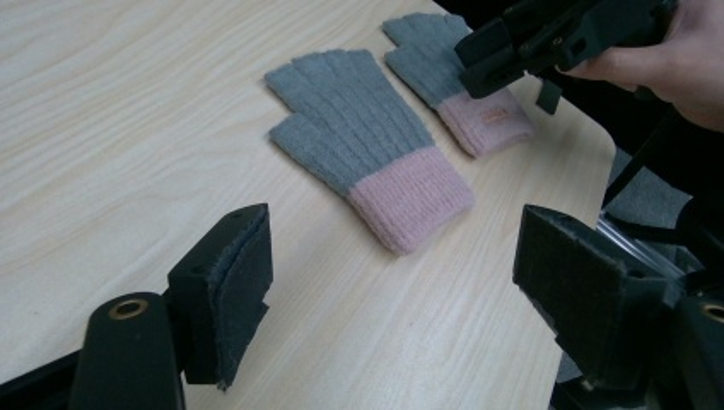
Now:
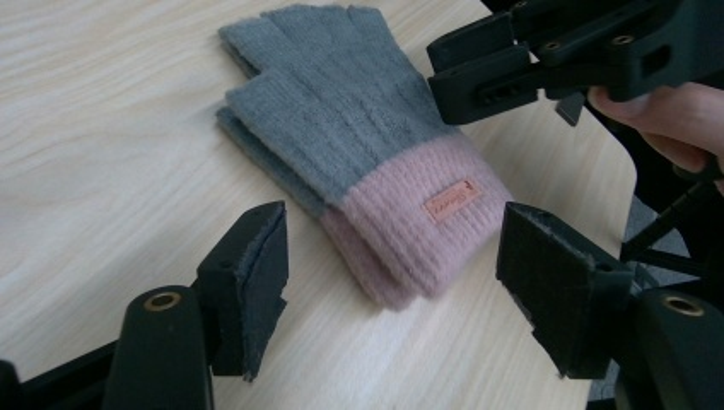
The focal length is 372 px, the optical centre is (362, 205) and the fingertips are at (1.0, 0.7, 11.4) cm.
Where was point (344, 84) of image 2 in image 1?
[349, 113]
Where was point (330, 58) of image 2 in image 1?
[338, 94]
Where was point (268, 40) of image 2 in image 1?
[295, 83]
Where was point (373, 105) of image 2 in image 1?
[370, 128]
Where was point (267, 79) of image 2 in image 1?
[294, 117]
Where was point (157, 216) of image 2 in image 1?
[240, 201]
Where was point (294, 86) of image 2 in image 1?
[314, 120]
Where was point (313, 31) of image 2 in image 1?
[325, 74]
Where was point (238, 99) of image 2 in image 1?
[277, 134]
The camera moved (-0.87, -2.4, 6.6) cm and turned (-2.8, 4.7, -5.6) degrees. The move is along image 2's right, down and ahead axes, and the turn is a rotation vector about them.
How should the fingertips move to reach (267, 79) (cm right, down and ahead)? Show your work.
In image 1: (294, 117)
Lens distortion: small, but the point shifts too little to triangulate reliably
Depth by eye ~ 17.2 cm
Right of the camera = (x - centre x) * depth / focal length = (267 - 362) * 17.2 / 372 = -4.4 cm
Down from the camera = (y - centre y) * depth / focal length = (79 - 205) * 17.2 / 372 = -5.8 cm
From the fingertips = (right, down, depth) - fingertips = (-4.4, -5.8, 17.2) - (1.0, 0.7, 11.4) = (-5.4, -6.5, 5.8) cm
Between the fingers? no
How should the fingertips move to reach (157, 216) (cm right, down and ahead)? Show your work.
In image 1: (240, 201)
Lens distortion: small
With the camera's turn undone = (240, 201) rotated by (2.8, -4.7, 5.6) degrees = (207, 169)
Shift in x = 207 - 157 = 50 px
Pixels from centre = 207 - 362 = -155 px
Depth = (focal length * move right - pixels from centre * move ahead) / shift = (372 * (-0.87) - (-155) * 6.6) / 50 = (-323.64 - (-1023)) / 50 = 699.36 / 50 = 14.0 cm
Right of the camera = (x - centre x) * depth / focal length = (157 - 362) * 14.0 / 372 = -7.7 cm
Down from the camera = (y - centre y) * depth / focal length = (216 - 205) * 14.0 / 372 = 0.4 cm
From the fingertips = (right, down, depth) - fingertips = (-7.7, 0.4, 14.0) - (1.0, 0.7, 11.4) = (-8.7, -0.3, 2.6) cm
Between the fingers? no
